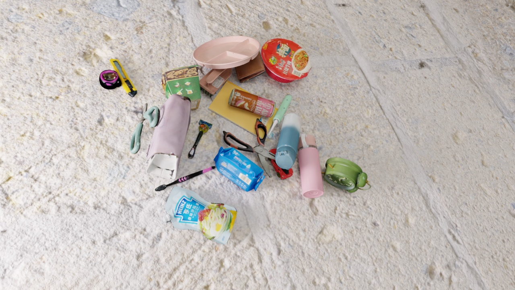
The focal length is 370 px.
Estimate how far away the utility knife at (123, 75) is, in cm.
113.5
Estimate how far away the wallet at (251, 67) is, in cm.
128.2
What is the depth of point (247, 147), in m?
1.132
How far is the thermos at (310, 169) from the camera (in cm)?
115.4
